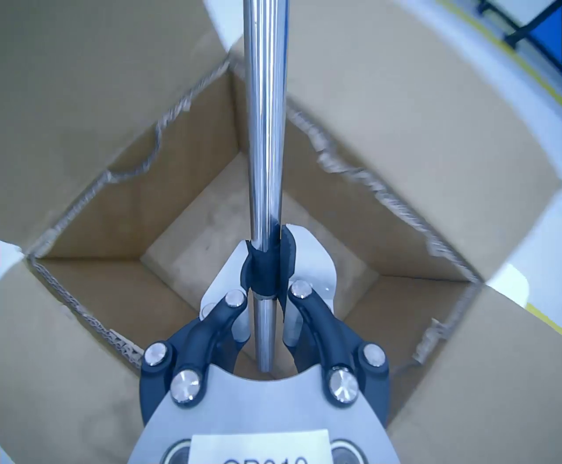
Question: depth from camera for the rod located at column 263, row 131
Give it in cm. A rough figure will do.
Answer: 10 cm

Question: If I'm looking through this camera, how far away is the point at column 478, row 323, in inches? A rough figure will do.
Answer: 7 in

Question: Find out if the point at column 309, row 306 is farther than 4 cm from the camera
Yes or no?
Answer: Yes

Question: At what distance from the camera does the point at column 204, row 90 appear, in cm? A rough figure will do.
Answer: 19 cm

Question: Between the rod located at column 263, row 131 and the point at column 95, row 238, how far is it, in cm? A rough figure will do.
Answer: 21 cm

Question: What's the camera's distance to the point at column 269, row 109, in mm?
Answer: 100 mm

